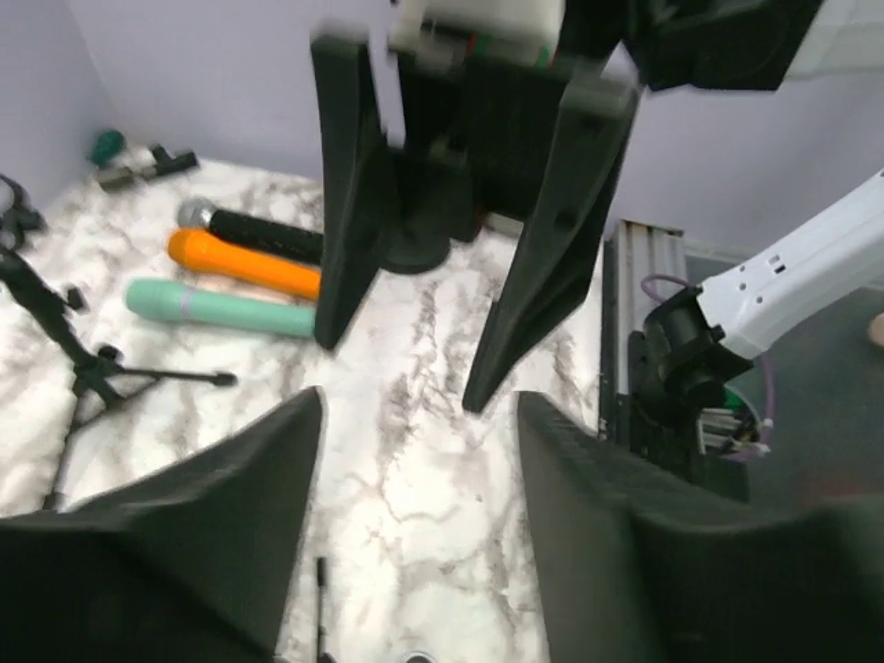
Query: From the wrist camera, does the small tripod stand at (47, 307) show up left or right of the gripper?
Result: Hmm, left.
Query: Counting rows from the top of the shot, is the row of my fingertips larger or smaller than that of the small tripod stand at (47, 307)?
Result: The row number is larger for the fingertips.
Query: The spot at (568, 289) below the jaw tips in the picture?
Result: No.
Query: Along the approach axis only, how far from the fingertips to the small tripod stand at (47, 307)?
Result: 0.198 metres more.
